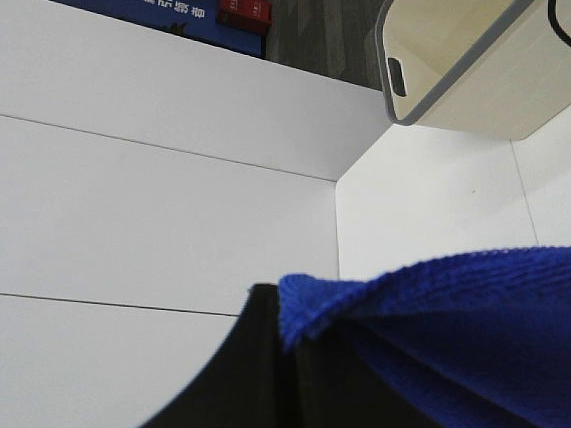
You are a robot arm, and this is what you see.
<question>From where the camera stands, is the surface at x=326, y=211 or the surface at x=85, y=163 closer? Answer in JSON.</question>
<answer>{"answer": "surface at x=85, y=163"}</answer>
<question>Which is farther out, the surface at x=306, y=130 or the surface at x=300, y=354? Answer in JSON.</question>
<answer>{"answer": "surface at x=306, y=130"}</answer>
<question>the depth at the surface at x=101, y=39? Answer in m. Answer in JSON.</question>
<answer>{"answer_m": 1.3}</answer>
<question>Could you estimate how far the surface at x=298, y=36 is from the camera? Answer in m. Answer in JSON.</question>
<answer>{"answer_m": 4.0}</answer>
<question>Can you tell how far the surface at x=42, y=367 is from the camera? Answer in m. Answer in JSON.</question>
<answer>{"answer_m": 0.9}</answer>
